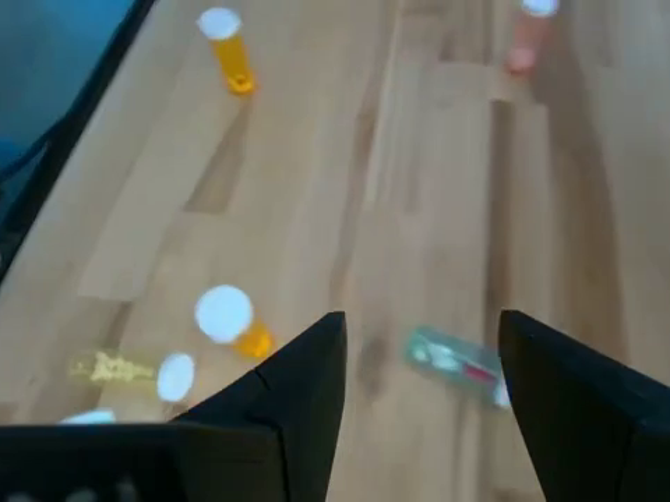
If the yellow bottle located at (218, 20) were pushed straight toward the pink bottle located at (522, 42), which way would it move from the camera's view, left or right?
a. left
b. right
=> b
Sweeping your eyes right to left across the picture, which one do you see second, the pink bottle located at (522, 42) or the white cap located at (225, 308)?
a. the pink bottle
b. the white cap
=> b
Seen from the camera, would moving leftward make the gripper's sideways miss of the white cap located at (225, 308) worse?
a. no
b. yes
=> a
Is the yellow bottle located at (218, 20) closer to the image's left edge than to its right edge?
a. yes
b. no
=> a
